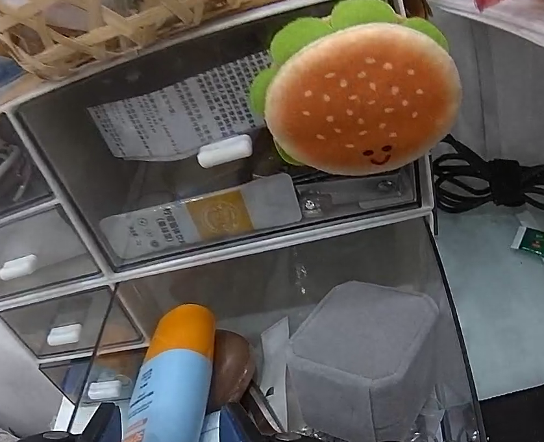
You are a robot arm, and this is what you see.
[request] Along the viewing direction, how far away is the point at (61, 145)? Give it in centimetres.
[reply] Approx. 18.0 centimetres.
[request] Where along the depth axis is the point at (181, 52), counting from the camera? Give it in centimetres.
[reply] Approx. 16.1 centimetres.
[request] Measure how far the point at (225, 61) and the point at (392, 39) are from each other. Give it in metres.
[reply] Approx. 0.062 metres.
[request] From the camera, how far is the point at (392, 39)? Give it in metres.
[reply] Approx. 0.128 metres.
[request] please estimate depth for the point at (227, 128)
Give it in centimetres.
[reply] Approx. 18.1 centimetres.
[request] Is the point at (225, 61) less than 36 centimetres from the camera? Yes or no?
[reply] Yes.
